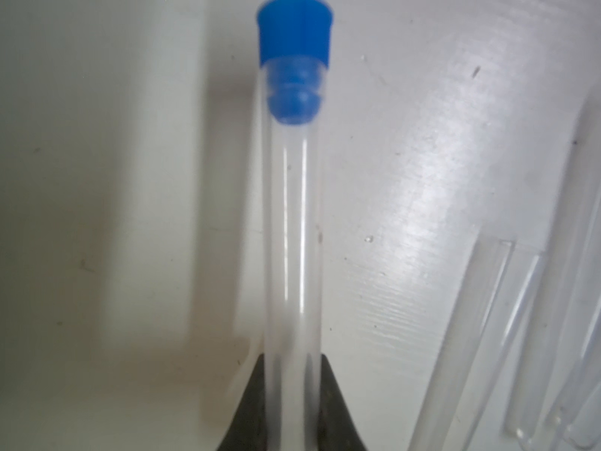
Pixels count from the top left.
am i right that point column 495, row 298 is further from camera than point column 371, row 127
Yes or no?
Yes
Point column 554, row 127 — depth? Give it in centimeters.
9.2
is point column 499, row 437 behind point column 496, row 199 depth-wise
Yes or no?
Yes
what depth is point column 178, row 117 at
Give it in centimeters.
8.3
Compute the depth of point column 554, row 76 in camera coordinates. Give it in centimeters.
8.8
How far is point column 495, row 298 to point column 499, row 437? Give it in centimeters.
7.7
